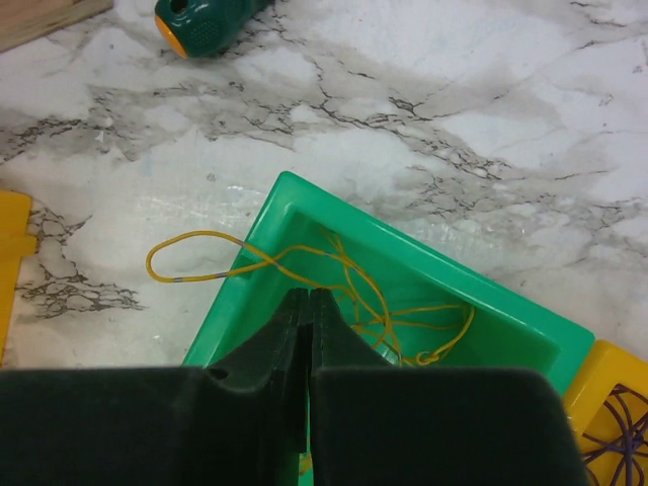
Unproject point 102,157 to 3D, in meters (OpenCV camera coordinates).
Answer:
(-0.122, -0.048, 0.215)

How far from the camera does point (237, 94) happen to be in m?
0.211

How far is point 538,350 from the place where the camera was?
14.0cm

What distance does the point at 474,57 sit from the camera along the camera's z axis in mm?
205

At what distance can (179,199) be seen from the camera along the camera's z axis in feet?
0.705

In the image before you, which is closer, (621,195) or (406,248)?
(406,248)

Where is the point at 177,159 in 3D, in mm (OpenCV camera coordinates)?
(-80, -46, 214)

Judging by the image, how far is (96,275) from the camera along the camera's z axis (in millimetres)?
219

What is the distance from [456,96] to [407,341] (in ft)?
0.428

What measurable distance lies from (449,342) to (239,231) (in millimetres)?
124

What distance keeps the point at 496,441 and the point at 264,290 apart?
0.432 feet

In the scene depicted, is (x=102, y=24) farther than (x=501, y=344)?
Yes

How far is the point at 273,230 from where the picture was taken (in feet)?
0.441

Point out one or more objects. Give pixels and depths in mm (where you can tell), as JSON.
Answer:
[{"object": "loose thin yellow wire", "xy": [349, 271]}, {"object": "green plastic bin", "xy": [486, 304], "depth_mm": 134}]

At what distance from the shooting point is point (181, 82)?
0.694ft

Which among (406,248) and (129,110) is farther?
(129,110)

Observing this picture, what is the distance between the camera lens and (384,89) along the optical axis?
207 millimetres

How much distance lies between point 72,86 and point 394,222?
0.190m
